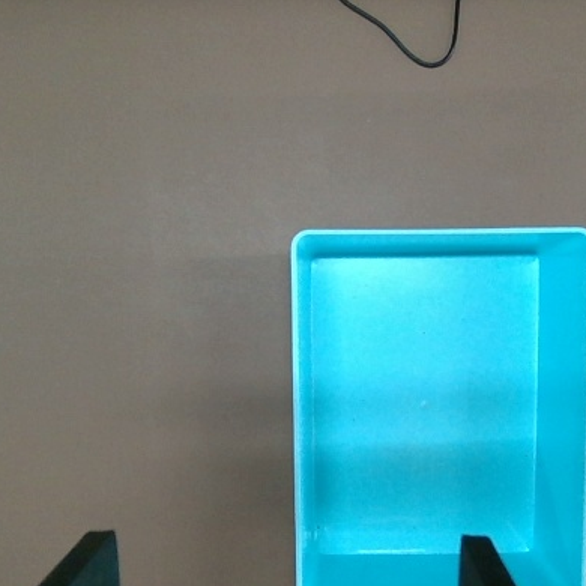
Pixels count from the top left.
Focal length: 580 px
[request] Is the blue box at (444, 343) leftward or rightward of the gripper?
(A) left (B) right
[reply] (B)
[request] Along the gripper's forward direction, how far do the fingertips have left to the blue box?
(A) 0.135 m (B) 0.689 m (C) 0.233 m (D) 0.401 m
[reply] (D)
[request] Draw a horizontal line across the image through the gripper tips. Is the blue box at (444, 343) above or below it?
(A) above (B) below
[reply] (A)
